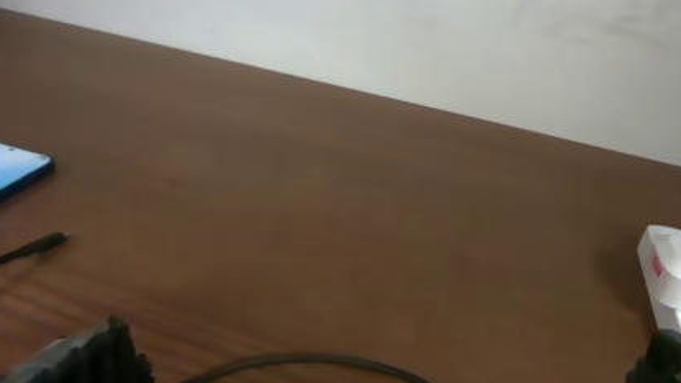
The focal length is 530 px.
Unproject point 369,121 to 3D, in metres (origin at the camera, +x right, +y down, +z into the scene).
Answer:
(0.032, -0.075, 0.571)

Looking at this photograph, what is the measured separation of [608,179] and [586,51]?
13.8cm

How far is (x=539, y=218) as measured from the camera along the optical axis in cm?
44.7

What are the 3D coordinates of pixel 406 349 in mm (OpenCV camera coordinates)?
(40, 93, 317)

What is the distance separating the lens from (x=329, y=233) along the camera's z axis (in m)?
0.402

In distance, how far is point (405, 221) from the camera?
0.424 metres

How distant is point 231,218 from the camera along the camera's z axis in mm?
407

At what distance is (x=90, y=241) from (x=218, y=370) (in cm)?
14.1

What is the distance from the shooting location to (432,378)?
301 millimetres

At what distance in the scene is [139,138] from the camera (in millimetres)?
490

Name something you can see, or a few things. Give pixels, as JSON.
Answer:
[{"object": "cable", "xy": [383, 369]}]

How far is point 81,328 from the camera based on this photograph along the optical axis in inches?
12.29

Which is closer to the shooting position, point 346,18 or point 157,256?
point 157,256

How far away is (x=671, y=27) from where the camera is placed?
1.626 feet

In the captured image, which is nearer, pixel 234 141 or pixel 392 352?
pixel 392 352

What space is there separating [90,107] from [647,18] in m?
0.559

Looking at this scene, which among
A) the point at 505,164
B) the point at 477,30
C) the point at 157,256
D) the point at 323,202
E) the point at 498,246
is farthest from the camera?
the point at 477,30

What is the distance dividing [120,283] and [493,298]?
239 millimetres
